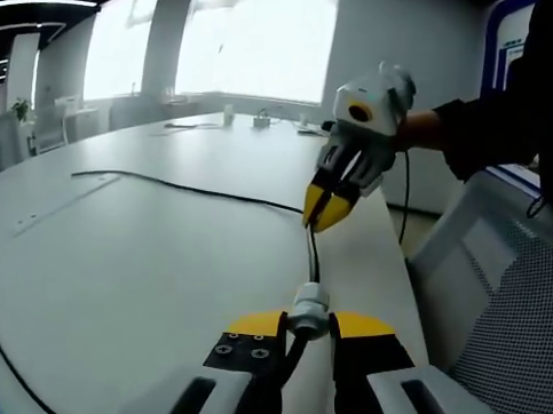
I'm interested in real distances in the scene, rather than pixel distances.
Pixel <466, 26> lies at a distance from pixel <360, 1> of about 118 centimeters.
The depth of pixel <369, 329> is 9 centimeters.
In camera coordinates, pixel <178, 277> has a depth of 24 centimeters.
